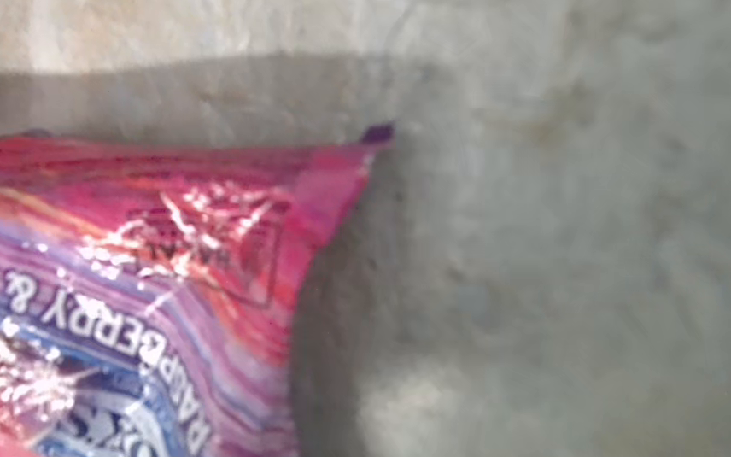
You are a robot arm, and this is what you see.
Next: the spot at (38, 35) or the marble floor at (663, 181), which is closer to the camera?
the marble floor at (663, 181)
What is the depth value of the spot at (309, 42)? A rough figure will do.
75 millimetres
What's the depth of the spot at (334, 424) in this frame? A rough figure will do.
87 millimetres
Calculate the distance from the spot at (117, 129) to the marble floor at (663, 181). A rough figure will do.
74 millimetres
